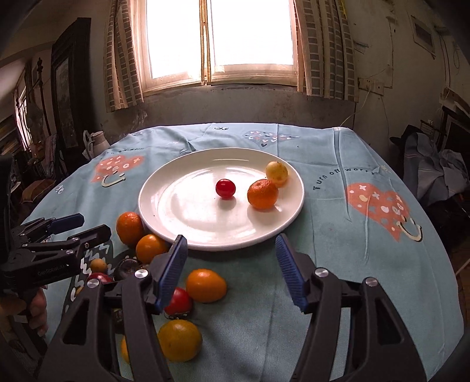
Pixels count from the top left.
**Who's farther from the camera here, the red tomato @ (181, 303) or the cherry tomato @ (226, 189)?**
cherry tomato

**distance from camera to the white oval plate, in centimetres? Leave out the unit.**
28.9

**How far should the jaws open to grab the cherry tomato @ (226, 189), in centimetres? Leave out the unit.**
3.1

